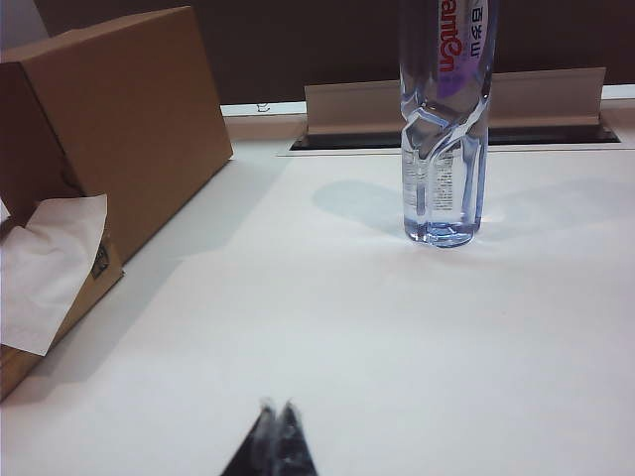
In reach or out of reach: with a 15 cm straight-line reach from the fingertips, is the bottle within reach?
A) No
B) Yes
A
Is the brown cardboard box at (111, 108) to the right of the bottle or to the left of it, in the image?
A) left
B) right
A
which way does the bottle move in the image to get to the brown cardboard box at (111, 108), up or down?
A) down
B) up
A
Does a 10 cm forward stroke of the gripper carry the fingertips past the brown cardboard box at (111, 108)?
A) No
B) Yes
A
